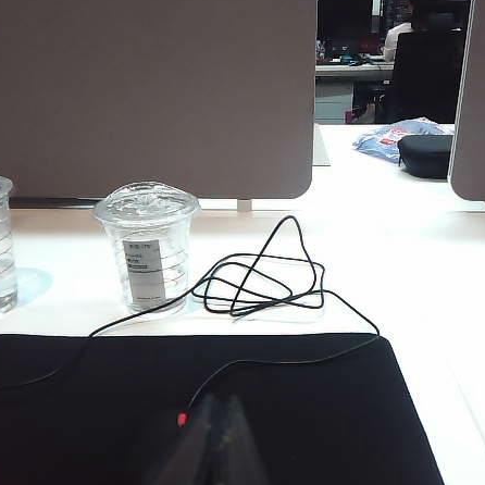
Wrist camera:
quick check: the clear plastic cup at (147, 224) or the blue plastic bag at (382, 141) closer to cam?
clear plastic cup
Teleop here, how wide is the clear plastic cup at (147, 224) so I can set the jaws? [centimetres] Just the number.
7.3
